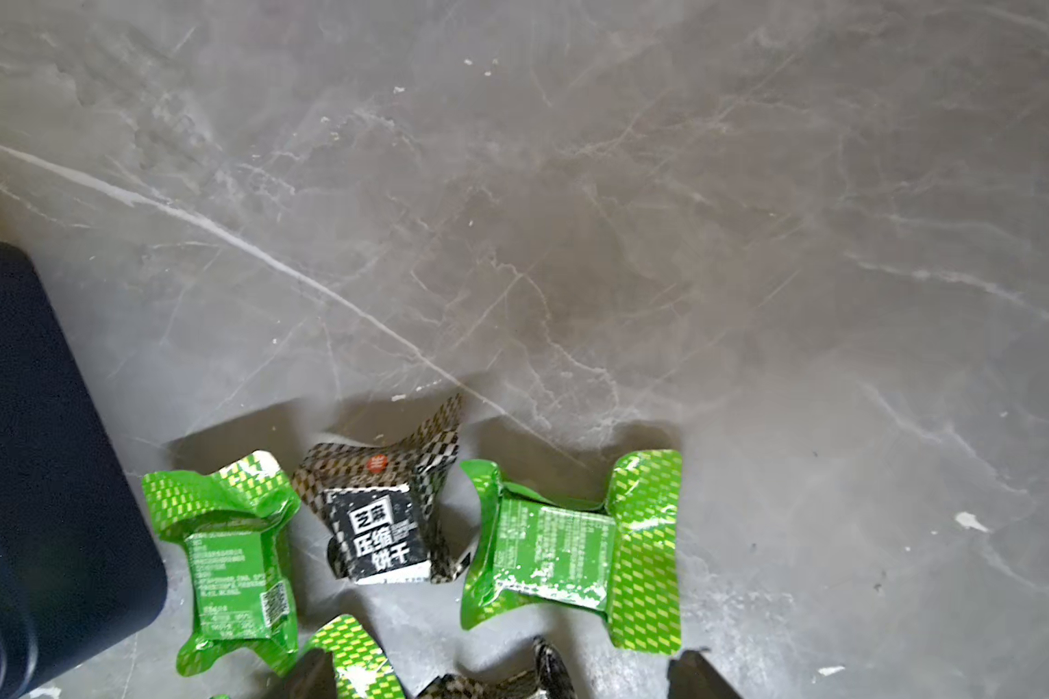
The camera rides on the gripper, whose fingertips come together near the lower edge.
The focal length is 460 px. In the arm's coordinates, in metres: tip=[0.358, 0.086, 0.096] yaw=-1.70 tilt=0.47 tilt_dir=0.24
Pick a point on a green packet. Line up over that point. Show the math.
Green packet: pixel (577, 553)
Spot straight below the gripper: (529, 553)
Offset right in the image ≈ 0.017 m
Offset up in the image ≈ 0.001 m
Image right, in the arm's axes = (cos(yaw), sin(yaw)) = (cos(-1.70), sin(-1.70)) = (-0.129, -0.992)
Image up, in the arm's axes = (-sin(yaw), cos(yaw)) = (0.992, -0.129)
Move = offset right × image right + offset up × image up = 0.017 × (-0.129, -0.992) + 0.001 × (0.992, -0.129) = (-0.001, -0.017) m
Goal = tip + move = (0.358, 0.086) + (-0.001, -0.017) = (0.357, 0.069) m
Distance to move = √((-0.001)² + (-0.017)²) = 0.017 m
Already lined up (within 0.02 m)? 0.017 < 0.02, so yes
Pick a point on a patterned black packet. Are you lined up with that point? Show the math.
Patterned black packet: pixel (367, 490)
Spot straight below the gripper: (529, 553)
Offset right in the image ≈ -0.055 m
Offset up in the image ≈ 0.022 m
Image right, in the arm's axes = (cos(yaw), sin(yaw)) = (cos(-1.70), sin(-1.70)) = (-0.129, -0.992)
Image up, in the arm's axes = (-sin(yaw), cos(yaw)) = (0.992, -0.129)
Move = offset right × image right + offset up × image up = -0.055 × (-0.129, -0.992) + 0.022 × (0.992, -0.129) = (0.029, 0.052) m
Goal = tip + move = (0.358, 0.086) + (0.029, 0.052) = (0.387, 0.138) m
Distance to move = √(0.029² + 0.052²) = 0.060 m
Lined up (within 0.02 m)? 0.060 ≥ 0.02, so no
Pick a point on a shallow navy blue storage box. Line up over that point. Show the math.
Shallow navy blue storage box: pixel (11, 519)
Spot straight below the gripper: (529, 553)
Offset right in the image ≈ -0.181 m
Offset up in the image ≈ 0.011 m
Image right, in the arm's axes = (cos(yaw), sin(yaw)) = (cos(-1.70), sin(-1.70)) = (-0.129, -0.992)
Image up, in the arm's axes = (-sin(yaw), cos(yaw)) = (0.992, -0.129)
Move = offset right × image right + offset up × image up = -0.181 × (-0.129, -0.992) + 0.011 × (0.992, -0.129) = (0.034, 0.178) m
Goal = tip + move = (0.358, 0.086) + (0.034, 0.178) = (0.392, 0.264) m
Distance to move = √(0.034² + 0.178²) = 0.181 m
Already lined up (within 0.02 m)? 0.181 ≥ 0.02, so no
